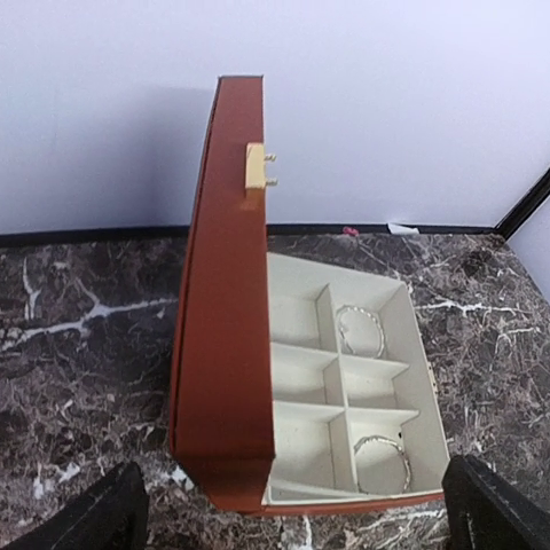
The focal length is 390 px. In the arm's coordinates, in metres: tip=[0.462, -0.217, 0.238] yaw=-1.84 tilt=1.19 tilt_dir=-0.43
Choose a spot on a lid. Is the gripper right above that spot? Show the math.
Lid: at (222, 446)
Spot straight below the gripper: (188, 536)
Offset right in the picture ≈ -0.020 m, ignoring height (the point only appears right of the landing spot because of the viewpoint)
Offset up in the picture ≈ 0.008 m
Picture right, in the arm's axes = (cos(yaw), sin(yaw)) = (cos(-1.84), sin(-1.84)) = (-0.266, -0.964)
Picture up, in the arm's axes = (-sin(yaw), cos(yaw)) = (0.964, -0.266)
Move = offset right × picture right + offset up × picture up = -0.020 × (-0.266, -0.964) + 0.008 × (0.964, -0.266) = (0.013, 0.017) m
New position = tip + move = (0.462, -0.217) + (0.013, 0.017) = (0.475, -0.200) m
Length of the move = √(0.013² + 0.017²) = 0.021 m
Lined up (within 0.02 m)? 0.021 ≥ 0.02, so no
